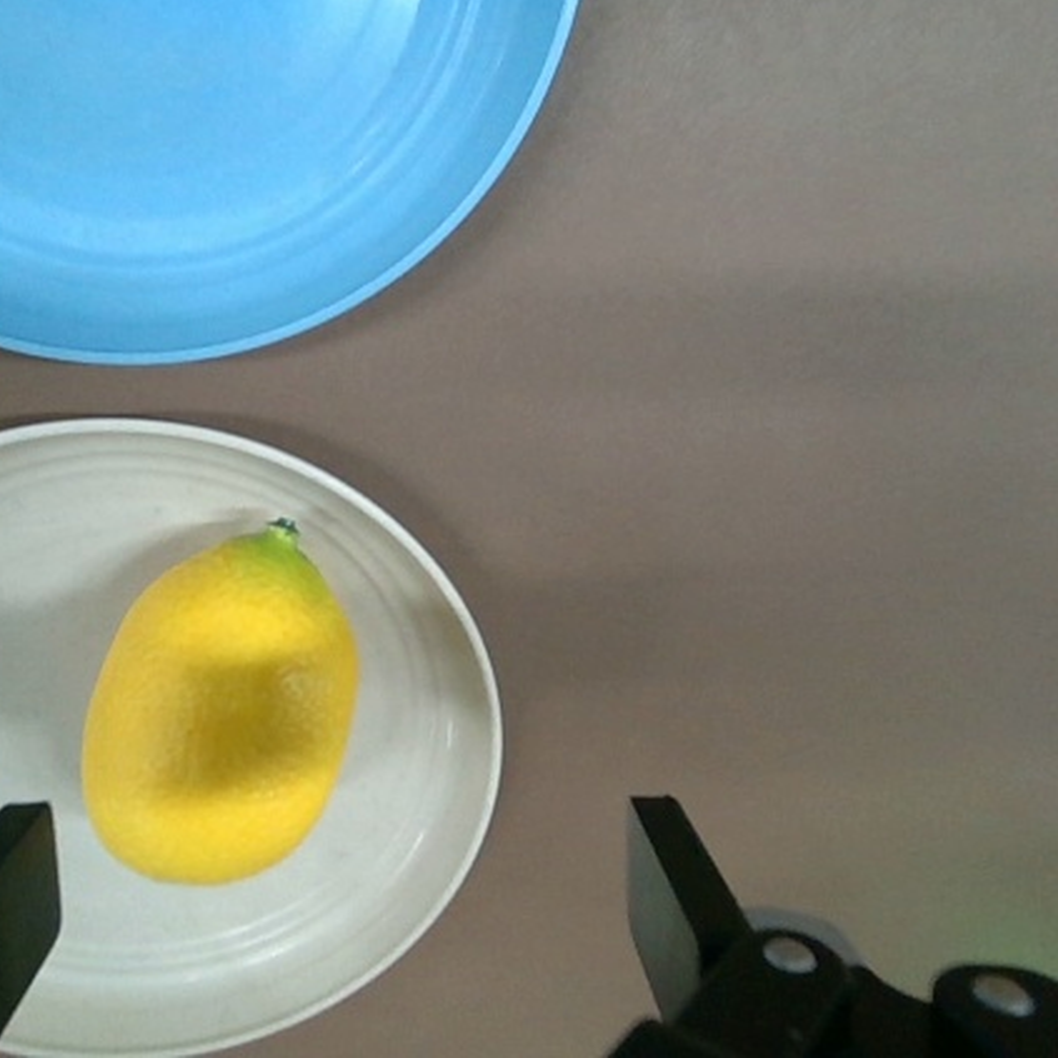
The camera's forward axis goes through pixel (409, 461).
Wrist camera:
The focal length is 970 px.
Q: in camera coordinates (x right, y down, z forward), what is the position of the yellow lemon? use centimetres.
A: (-4.1, 5.3, 20.7)
